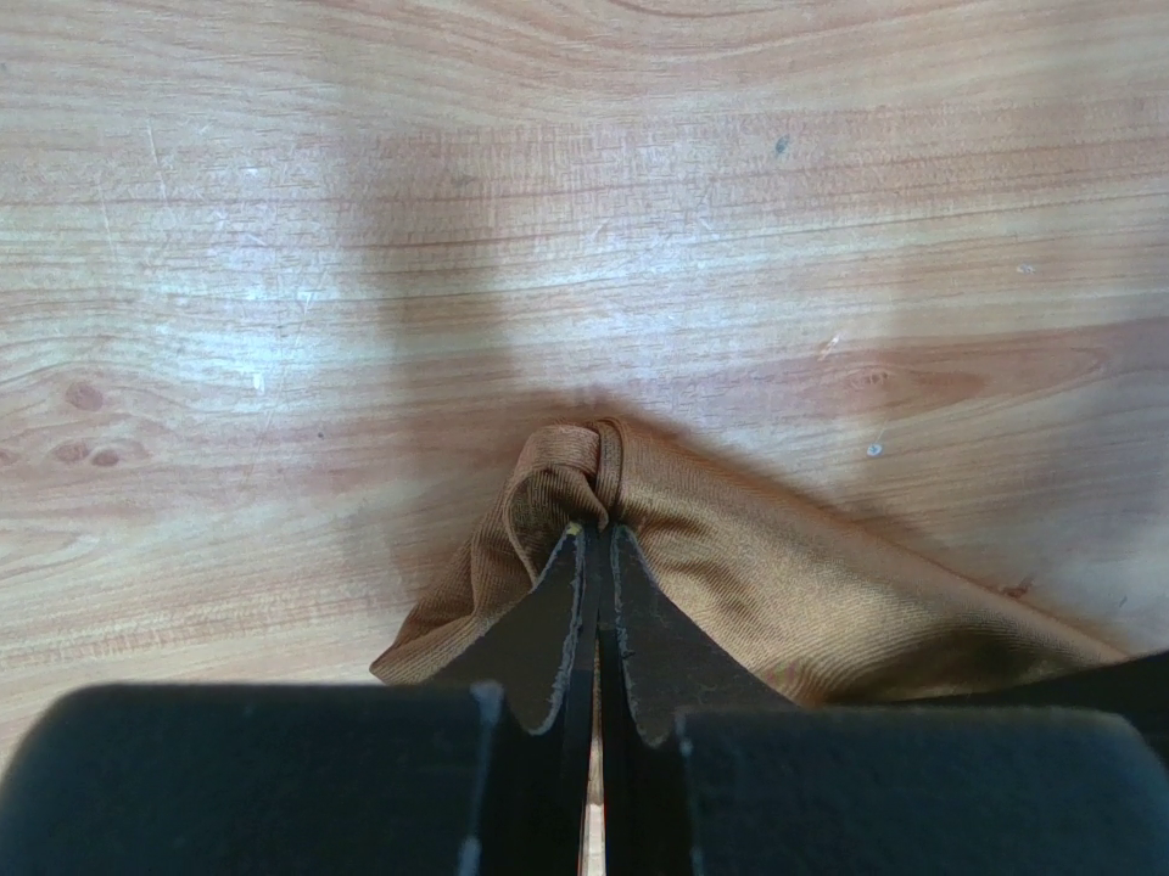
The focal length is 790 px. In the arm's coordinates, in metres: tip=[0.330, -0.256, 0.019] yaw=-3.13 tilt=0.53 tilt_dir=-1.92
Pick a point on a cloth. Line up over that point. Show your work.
Cloth: pixel (843, 618)
Spot straight below the gripper: (590, 523)
Error right in the image ≈ 0.054 m
Error up in the image ≈ -0.024 m
Image right, in the arm's axes = (cos(yaw), sin(yaw)) = (cos(-3.13), sin(-3.13)) = (-1.000, -0.012)
Image up, in the arm's axes = (-sin(yaw), cos(yaw)) = (0.012, -1.000)
Move = error right · image right + error up · image up = 0.054 · (-1.000, -0.012) + (-0.024) · (0.012, -1.000) = (-0.054, 0.023) m
Target = tip + move = (0.330, -0.256) + (-0.054, 0.023) = (0.276, -0.233) m
Length of the move = √((-0.054)² + 0.023²) = 0.059 m
Lined up before the move (within 0.02 m)? 0.059 ≥ 0.02, so no
